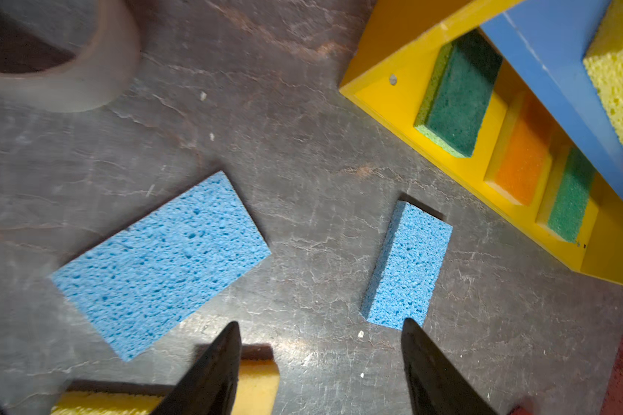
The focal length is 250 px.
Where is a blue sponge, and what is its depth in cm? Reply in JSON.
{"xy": [154, 272], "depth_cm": 17.7}
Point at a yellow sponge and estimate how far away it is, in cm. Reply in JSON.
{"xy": [258, 378], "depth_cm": 20.4}
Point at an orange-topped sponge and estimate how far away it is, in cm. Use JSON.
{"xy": [520, 162], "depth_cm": 30.2}
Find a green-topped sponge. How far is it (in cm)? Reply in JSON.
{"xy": [448, 122], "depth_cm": 25.3}
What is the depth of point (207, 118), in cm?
19.7
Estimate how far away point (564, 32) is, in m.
0.130
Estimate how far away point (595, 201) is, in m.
0.416
